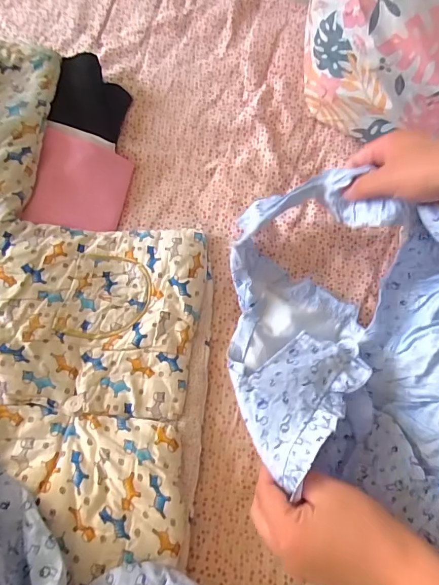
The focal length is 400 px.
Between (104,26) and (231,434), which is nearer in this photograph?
(231,434)

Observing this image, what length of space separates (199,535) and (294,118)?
18.61 inches

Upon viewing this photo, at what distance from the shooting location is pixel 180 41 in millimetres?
523

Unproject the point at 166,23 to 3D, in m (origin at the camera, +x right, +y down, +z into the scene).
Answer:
(-0.069, -0.353, 0.525)

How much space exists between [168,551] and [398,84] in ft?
1.59

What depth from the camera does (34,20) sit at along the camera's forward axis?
52.9cm

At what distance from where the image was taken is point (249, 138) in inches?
19.25

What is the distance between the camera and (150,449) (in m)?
0.34

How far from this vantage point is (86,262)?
398mm

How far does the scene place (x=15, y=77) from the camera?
1.406 ft

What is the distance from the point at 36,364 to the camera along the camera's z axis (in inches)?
14.13

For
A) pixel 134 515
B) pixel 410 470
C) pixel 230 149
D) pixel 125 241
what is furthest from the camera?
pixel 230 149

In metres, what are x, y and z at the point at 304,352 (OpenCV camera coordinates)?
(0.079, 0.055, 0.371)

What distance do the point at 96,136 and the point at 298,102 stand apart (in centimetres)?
25.4

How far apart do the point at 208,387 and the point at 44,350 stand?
15.8 cm

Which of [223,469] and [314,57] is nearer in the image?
[223,469]

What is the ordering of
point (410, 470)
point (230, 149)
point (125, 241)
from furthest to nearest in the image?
1. point (230, 149)
2. point (125, 241)
3. point (410, 470)

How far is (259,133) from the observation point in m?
0.48

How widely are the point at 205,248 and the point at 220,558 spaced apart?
0.963ft

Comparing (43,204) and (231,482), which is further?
(43,204)

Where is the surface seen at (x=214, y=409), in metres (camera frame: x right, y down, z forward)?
(-0.005, 0.115, 0.395)

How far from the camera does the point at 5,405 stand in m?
0.35

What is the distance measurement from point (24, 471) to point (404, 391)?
340 millimetres
